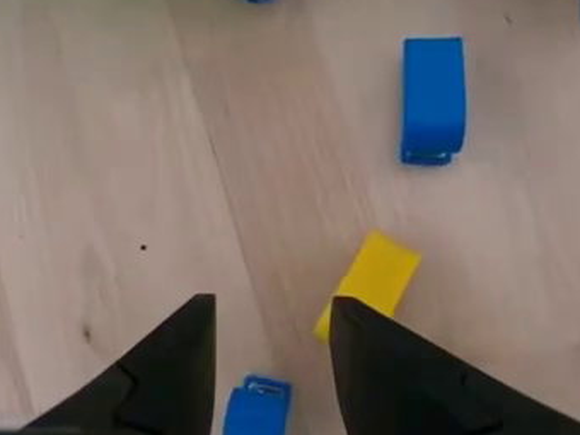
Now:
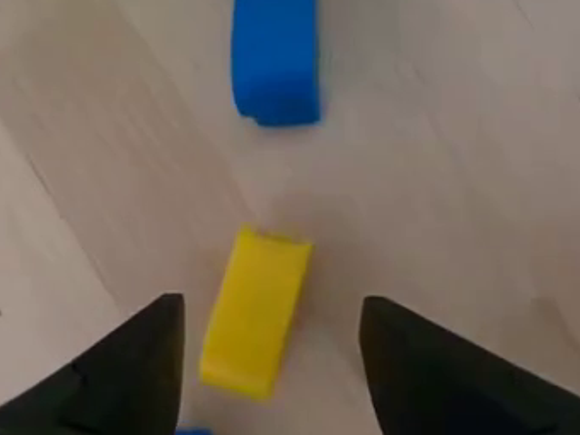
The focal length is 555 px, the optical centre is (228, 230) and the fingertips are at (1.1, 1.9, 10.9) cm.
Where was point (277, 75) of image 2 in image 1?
[435, 129]
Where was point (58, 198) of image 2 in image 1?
[224, 173]
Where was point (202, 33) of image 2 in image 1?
[372, 84]
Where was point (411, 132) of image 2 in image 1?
[513, 195]
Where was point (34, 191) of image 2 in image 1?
[206, 163]
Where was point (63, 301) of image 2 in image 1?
[202, 253]
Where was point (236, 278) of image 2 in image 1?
[362, 265]
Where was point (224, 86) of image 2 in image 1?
[382, 123]
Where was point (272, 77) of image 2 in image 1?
[431, 129]
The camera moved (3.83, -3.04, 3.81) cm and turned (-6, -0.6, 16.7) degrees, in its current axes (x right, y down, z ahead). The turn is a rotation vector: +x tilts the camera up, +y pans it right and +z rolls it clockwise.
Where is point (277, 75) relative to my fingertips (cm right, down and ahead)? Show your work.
Same point in image 1: (435, 129)
Lens distortion: small
With the camera's turn undone = (435, 129) rotated by (6, 0.6, -16.7) degrees = (400, 9)
Shift in x = 400 - 277 = 123 px
Pixels from centre = 400 - 228 = 172 px
Depth = (focal length * move right - pixels from centre * move ahead) / shift = (555 * 3.83 - 172 * 3.81) / 123 = (2125.65 - 655.32) / 123 = 1470.33 / 123 = 12.0 cm
Right of the camera = (x - centre x) * depth / focal length = (277 - 228) * 12.0 / 555 = 1.1 cm
Down from the camera = (y - centre y) * depth / focal length = (75 - 230) * 12.0 / 555 = -3.4 cm
From the fingertips = (right, down, depth) - fingertips = (1.1, -3.4, 12.0) - (1.1, 1.9, 10.9) = (0.0, -5.3, 1.1) cm
Is that point where the fingertips would close? no
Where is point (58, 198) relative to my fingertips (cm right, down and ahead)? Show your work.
Same point in image 1: (224, 173)
Lens distortion: small
With the camera's turn undone = (224, 173) rotated by (6, 0.6, -16.7) degrees = (205, 117)
Shift in x = 205 - 58 = 147 px
Pixels from centre = 205 - 228 = -23 px
Depth = (focal length * move right - pixels from centre * move ahead) / shift = (555 * 3.83 - (-23) * 3.81) / 147 = (2125.65 - (-87.63)) / 147 = 2213.28 / 147 = 15.1 cm
Right of the camera = (x - centre x) * depth / focal length = (58 - 228) * 15.1 / 555 = -4.6 cm
Down from the camera = (y - centre y) * depth / focal length = (198 - 230) * 15.1 / 555 = -0.9 cm
From the fingertips = (right, down, depth) - fingertips = (-4.6, -0.9, 15.1) - (1.1, 1.9, 10.9) = (-5.7, -2.8, 4.2) cm
Is that point where the fingertips would close? no
